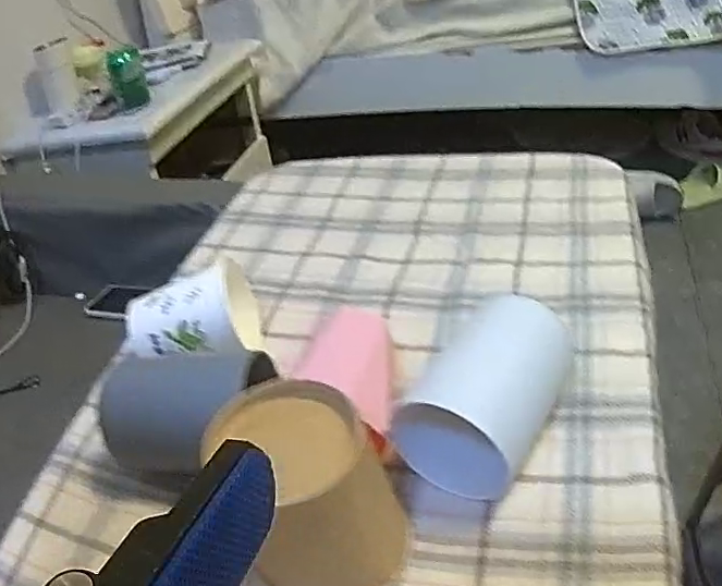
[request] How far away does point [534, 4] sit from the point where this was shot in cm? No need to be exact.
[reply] Approx. 128cm
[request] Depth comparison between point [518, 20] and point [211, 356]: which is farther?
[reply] Point [518, 20]
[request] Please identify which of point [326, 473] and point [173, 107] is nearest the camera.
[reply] Point [326, 473]
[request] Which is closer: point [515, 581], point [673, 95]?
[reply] Point [515, 581]
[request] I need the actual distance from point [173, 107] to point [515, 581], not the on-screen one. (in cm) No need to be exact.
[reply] Approx. 103cm
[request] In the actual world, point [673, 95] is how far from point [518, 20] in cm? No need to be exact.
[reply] Approx. 37cm
